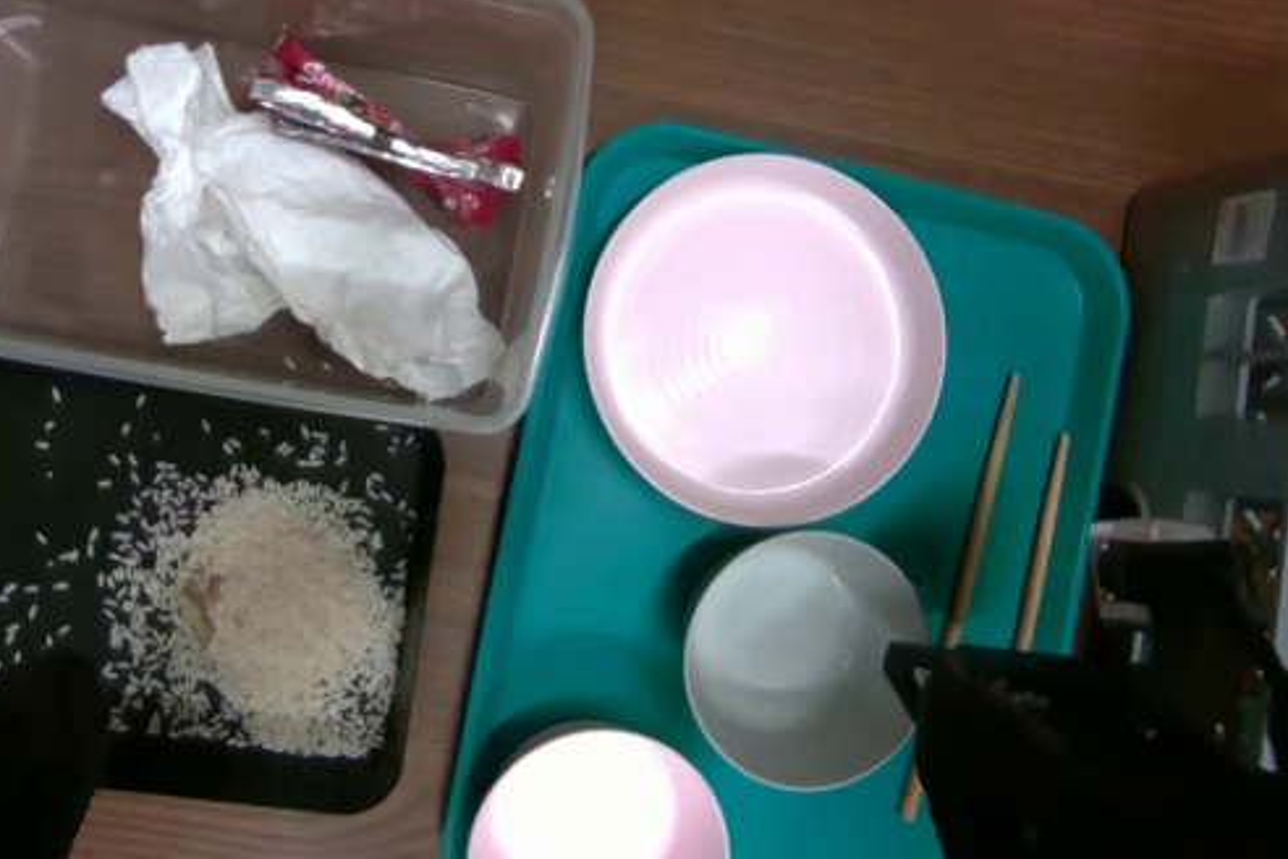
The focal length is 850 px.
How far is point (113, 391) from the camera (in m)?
0.415
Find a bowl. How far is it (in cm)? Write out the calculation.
Position in the image: (807, 606)
Endpoints: (783, 788), (821, 534)
Size in pixels = sqrt((821 - 783)**2 + (788 - 534)**2) = 257 px
True size ~ 12.1 cm
Distance = focal length * true size / size in pixels = 850 * 12.1 / 257 = 40.0 cm
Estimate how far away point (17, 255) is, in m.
0.413
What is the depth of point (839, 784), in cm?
39.8
